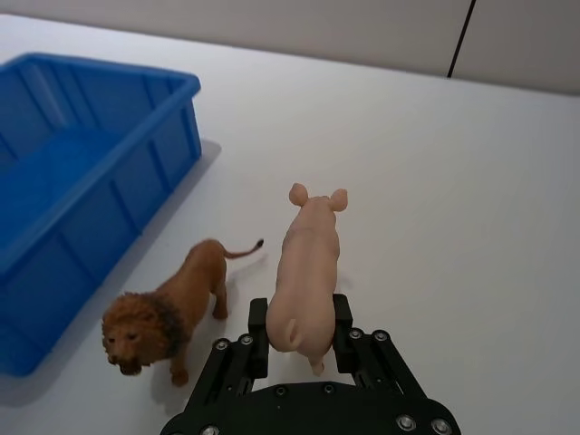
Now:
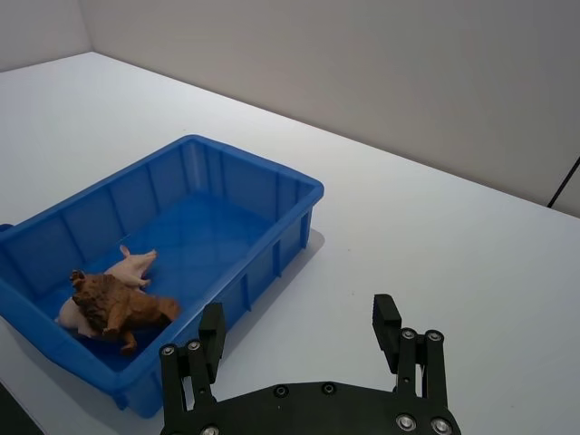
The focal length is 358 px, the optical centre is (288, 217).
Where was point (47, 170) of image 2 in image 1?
out of view
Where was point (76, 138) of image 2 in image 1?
out of view
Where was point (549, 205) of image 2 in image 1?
[449, 74]
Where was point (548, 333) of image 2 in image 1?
[460, 185]
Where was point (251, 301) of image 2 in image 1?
[139, 222]
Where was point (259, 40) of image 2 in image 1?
out of view
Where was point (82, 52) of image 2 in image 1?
out of view
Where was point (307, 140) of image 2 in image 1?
[192, 58]
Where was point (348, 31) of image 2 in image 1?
out of view
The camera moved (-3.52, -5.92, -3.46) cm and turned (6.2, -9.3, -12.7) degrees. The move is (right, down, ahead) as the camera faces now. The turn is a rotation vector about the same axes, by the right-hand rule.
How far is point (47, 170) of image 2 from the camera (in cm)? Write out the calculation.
Match in image 1: out of view, so can't triangulate
Estimated depth ≈ 47.0 cm
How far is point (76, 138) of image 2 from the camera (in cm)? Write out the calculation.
Match in image 1: out of view, so can't triangulate
Estimated depth ≈ 53.4 cm
